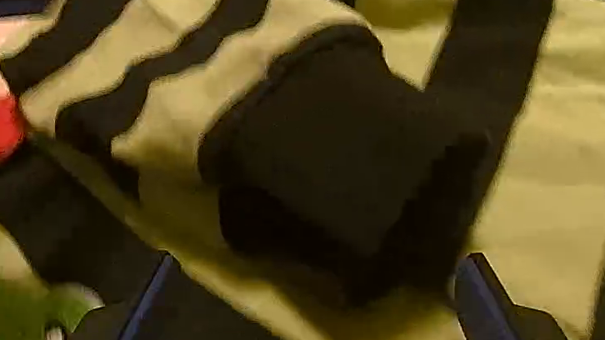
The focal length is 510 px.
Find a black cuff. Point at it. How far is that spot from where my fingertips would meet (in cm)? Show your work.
Where the fingertips would meet: at (324, 275), depth ≈ 12.9 cm
Black cuff: at (341, 170), depth ≈ 13.5 cm
Forward = object depth - fingertip depth = 13.5 - 12.9 = 0.6 cm
Right of the fingertips ≈ 0.4 cm
Down from the fingertips ≈ -2.7 cm
Straight-line distance = √(forward² + right² + down²) = √(0.6² + 0.4² + (-2.7)²) = 2.8 cm
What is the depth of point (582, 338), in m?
0.120
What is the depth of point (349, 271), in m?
0.135
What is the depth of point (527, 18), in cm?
19.6
